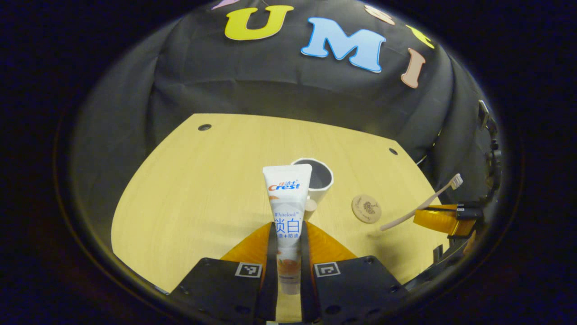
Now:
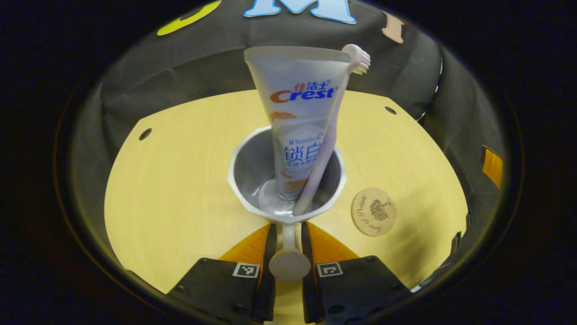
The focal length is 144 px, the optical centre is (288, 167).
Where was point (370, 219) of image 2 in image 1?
[363, 211]
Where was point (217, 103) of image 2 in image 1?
[269, 125]
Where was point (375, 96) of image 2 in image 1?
[382, 139]
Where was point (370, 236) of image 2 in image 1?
[362, 221]
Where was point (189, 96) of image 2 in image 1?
[243, 112]
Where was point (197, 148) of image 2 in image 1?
[258, 151]
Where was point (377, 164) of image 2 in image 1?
[371, 183]
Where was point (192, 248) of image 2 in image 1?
[246, 209]
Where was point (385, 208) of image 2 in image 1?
[373, 208]
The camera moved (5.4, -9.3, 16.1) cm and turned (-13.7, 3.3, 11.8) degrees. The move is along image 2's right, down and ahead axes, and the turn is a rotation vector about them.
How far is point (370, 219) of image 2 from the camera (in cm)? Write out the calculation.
Match in image 1: (363, 211)
Lens distortion: too large to triangulate
Depth by eye: about 20.5 cm
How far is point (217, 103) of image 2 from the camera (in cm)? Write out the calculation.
Match in image 1: (269, 125)
Lens distortion: too large to triangulate
Depth by eye: about 39.0 cm
